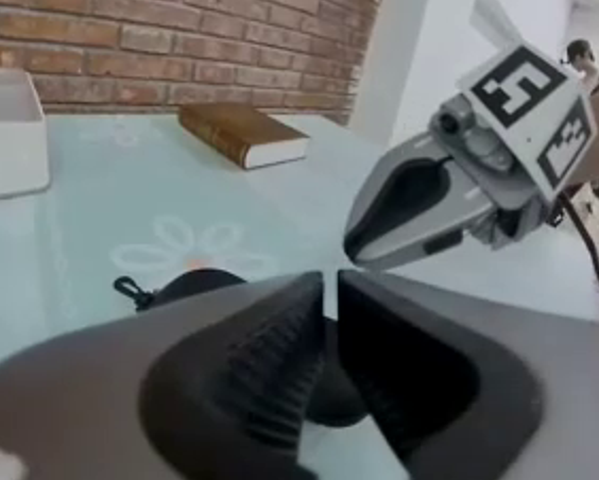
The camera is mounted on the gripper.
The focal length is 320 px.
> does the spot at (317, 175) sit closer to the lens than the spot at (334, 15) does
yes
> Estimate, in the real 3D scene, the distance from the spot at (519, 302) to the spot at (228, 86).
The direct distance between the spot at (519, 302) and the spot at (228, 86) works out to 74.8 cm.
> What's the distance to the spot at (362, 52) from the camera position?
The range from the camera to the spot at (362, 52) is 97.1 cm.
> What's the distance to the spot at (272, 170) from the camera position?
The spot at (272, 170) appears at a camera distance of 53.0 cm.
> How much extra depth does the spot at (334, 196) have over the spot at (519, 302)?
Along the optical axis, the spot at (334, 196) is offset behind the spot at (519, 302) by 14.0 cm.
